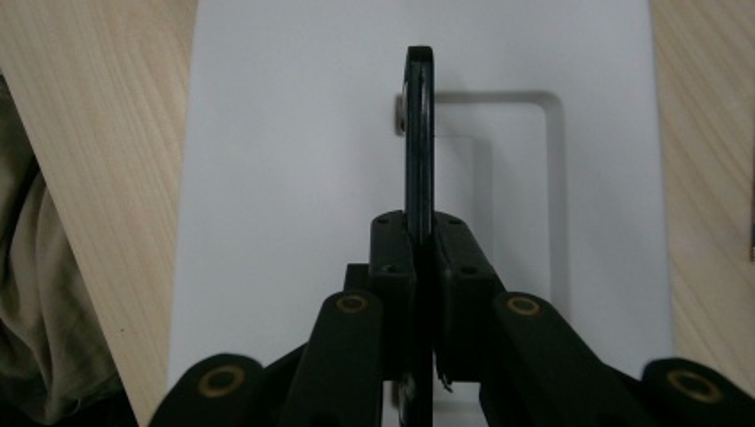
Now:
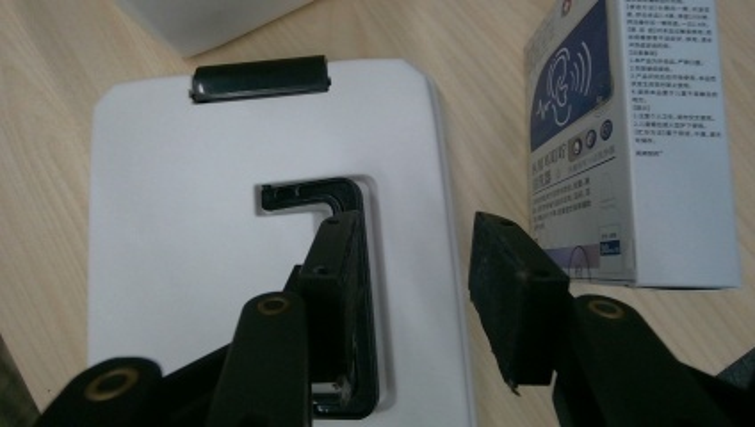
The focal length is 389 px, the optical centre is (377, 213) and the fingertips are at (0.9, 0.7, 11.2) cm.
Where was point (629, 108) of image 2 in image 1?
out of view
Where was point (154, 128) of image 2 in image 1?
[272, 14]
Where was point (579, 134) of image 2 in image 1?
out of view
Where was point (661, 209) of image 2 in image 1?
out of view
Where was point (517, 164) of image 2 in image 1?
[739, 106]
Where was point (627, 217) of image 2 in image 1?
out of view
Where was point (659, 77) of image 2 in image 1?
out of view
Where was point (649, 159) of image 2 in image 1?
out of view
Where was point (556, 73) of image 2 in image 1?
out of view
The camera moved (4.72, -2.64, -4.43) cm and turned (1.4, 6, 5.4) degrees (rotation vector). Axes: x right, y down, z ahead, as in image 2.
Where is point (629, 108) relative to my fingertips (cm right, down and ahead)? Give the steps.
Same point in image 1: out of view, so can't triangulate
Estimated depth ≈ 13.1 cm
Right of the camera = (x - centre x) · depth / focal length = (629 - 377) · 13.1 / 389 = 8.5 cm
Down from the camera = (y - centre y) · depth / focal length = (108 - 213) · 13.1 / 389 = -3.5 cm
From the fingertips = (right, down, depth) - fingertips = (8.5, -3.5, 13.1) - (0.9, 0.7, 11.2) = (7.6, -4.2, 1.9) cm
Between the fingers? no
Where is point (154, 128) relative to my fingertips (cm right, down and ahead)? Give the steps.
Same point in image 1: (272, 14)
Lens distortion: small
Without the rotation = (272, 14) rotated by (-1.4, -6, -5.4) degrees = (210, 32)
Parallax in y = 32 - 128 = -96 px
Pixels from centre = 32 - 213 = -181 px
Depth = (focal length · move down - pixels from centre · move ahead) / parallax = (389 · (-2.64) - (-181) · (-4.43)) / (-96) = (-1026.96 - 801.83) / (-96) = -1828.79 / (-96) = 19.0 cm
Right of the camera ≈ -11.0 cm
Down from the camera ≈ -4.2 cm
From the fingertips = (right, down, depth) - fingertips = (-11.0, -4.2, 19.0) - (0.9, 0.7, 11.2) = (-11.9, -4.9, 7.8) cm
Between the fingers? no
